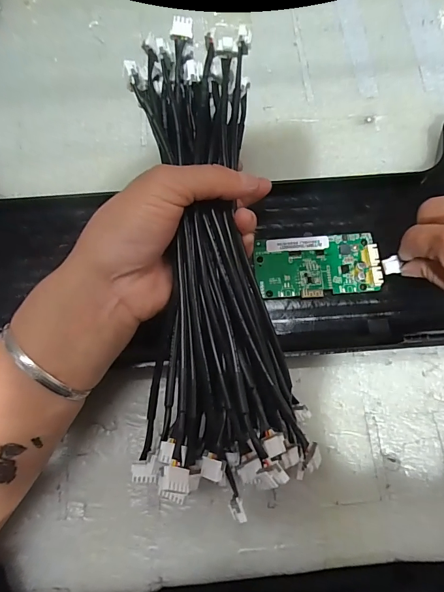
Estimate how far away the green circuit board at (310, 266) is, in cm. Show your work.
Opposite edges: (254, 271), (380, 262)
Actual size ≈ 9.8 cm
Size in pixels = √((380 - 254)² + (271 - 262)²) = 126 px
Focal length ≈ 370 px
Depth = focal length × actual size / size in pixels = 370 × 9.8 / 126 = 28.8 cm
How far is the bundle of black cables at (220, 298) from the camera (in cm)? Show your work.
Opposite edges: (229, 36), (238, 520)
Actual size ≈ 27.5 cm
Size in pixels = √((238 - 229)² + (520 - 36)²) = 484 px
Depth = focal length × actual size / size in pixels = 370 × 27.5 / 484 = 21.0 cm
